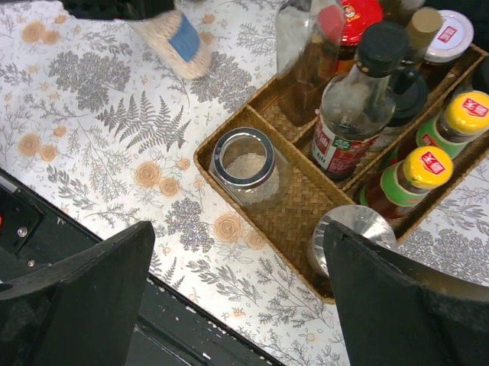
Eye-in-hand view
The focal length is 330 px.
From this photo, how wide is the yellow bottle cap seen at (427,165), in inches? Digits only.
1.4

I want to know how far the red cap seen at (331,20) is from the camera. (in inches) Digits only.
11.5

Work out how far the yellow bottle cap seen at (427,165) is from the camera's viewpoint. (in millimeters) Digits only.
251

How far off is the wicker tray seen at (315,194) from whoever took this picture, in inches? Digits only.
17.6

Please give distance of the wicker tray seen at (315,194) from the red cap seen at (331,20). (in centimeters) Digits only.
22.3

